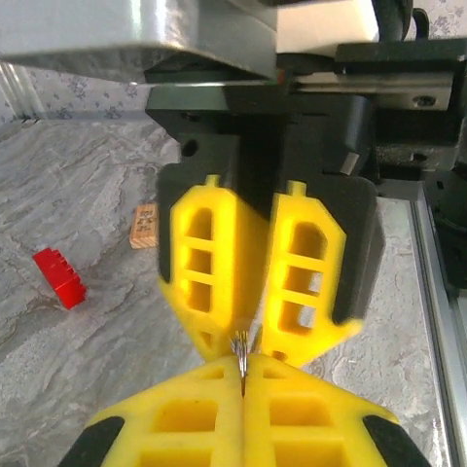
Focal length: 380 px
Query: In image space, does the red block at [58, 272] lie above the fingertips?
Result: yes
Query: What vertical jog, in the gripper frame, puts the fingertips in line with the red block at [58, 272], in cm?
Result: 11.8 cm down
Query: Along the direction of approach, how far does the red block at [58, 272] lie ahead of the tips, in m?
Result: 0.240 m
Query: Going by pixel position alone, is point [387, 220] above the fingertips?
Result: yes
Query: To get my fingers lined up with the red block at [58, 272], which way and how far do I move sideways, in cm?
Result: 17.2 cm left
